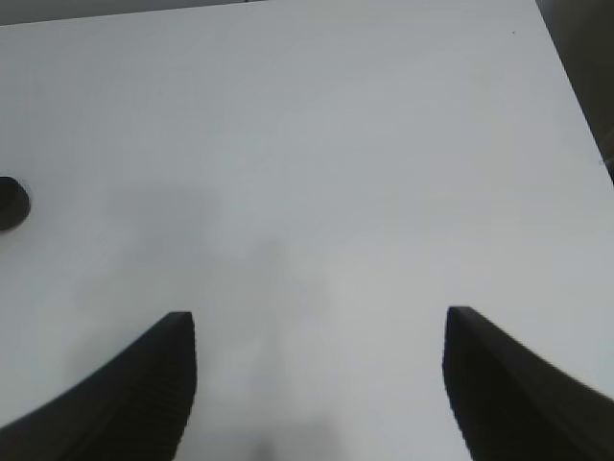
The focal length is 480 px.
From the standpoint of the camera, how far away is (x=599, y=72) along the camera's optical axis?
0.727m

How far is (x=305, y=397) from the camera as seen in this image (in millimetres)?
334

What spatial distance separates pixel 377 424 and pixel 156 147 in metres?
0.321

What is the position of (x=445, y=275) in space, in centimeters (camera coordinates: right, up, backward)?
(11.0, -4.9, -38.3)

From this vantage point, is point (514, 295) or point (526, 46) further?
point (526, 46)

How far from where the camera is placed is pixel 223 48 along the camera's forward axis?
56.0 cm

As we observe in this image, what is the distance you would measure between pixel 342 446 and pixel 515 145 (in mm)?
313

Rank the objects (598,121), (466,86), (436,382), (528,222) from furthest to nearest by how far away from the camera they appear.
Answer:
(598,121) → (466,86) → (528,222) → (436,382)

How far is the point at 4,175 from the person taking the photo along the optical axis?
1.505 ft

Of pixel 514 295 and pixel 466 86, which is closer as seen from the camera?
pixel 514 295

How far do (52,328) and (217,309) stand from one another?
0.408 ft

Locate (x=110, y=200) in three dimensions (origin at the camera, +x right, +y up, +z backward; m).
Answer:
(-0.178, 0.012, -0.437)

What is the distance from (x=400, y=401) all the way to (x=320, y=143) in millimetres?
247

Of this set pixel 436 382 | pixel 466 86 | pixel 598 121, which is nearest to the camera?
pixel 436 382

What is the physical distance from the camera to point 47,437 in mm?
67

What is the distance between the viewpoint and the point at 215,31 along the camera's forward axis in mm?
580

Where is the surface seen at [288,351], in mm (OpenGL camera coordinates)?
(-14, -101, -352)

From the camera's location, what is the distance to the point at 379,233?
0.408 meters

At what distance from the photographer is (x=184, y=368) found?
0.362ft

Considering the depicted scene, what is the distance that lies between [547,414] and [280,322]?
30.3 cm

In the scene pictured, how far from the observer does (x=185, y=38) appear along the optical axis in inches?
22.56

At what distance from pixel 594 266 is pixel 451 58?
0.272 metres

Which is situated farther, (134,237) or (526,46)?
(526,46)
